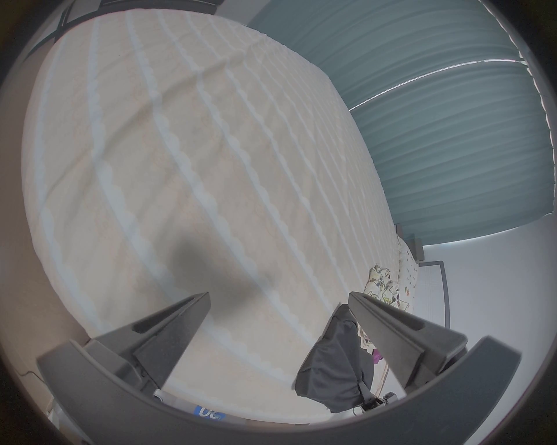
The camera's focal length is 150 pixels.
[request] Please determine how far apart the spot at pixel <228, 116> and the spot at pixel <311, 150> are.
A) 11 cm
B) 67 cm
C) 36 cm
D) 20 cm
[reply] D
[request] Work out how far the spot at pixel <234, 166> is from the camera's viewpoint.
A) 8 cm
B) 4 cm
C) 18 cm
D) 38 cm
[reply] C
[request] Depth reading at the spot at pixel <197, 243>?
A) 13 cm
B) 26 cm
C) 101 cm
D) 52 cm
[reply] A
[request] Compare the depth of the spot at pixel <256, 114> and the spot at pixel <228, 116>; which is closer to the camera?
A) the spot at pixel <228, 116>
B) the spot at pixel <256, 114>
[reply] A
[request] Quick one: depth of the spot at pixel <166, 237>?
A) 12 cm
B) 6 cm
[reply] A
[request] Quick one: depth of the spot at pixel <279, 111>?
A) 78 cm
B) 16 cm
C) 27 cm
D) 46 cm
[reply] C
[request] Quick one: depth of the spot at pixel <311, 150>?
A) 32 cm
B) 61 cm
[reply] A
